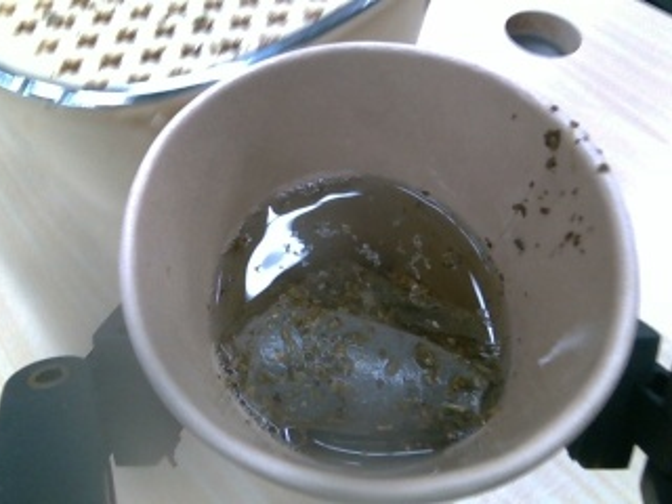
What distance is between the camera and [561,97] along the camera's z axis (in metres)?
0.279

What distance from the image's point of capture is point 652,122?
0.895ft

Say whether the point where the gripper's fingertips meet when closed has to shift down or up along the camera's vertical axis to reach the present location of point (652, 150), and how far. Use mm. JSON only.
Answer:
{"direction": "up", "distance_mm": 63}

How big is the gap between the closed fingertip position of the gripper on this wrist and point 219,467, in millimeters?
103

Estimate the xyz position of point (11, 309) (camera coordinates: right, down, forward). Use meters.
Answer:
(-0.144, 0.026, 0.192)

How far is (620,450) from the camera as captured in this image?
0.076m

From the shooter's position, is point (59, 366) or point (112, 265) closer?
point (59, 366)

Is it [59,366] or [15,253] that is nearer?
[59,366]

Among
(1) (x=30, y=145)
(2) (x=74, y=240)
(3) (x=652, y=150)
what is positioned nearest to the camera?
(2) (x=74, y=240)

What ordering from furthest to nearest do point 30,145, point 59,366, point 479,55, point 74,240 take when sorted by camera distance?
point 479,55 > point 30,145 > point 74,240 > point 59,366

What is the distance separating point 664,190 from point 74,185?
0.308 meters

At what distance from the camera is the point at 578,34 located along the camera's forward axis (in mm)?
310

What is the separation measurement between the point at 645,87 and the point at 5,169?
37.2 centimetres

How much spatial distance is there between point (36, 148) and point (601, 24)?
365 mm

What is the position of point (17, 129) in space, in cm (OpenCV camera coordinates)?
(-17.9, -6.9, 24.5)

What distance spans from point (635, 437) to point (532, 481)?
0.116 metres

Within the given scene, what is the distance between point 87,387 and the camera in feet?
0.201

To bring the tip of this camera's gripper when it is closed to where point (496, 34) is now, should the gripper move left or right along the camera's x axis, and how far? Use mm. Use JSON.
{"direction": "right", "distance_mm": 103}

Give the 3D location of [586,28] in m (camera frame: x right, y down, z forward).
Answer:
(0.168, -0.150, 0.314)

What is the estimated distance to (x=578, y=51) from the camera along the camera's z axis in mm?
302

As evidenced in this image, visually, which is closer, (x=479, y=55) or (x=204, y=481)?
(x=204, y=481)

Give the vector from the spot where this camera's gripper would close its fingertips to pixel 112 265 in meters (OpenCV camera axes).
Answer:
(-0.106, 0.000, 0.093)

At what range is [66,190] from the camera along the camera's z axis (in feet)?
0.740

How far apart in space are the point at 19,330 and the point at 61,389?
0.162 m

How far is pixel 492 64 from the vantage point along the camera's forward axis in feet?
0.956

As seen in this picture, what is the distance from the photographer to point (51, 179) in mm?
228
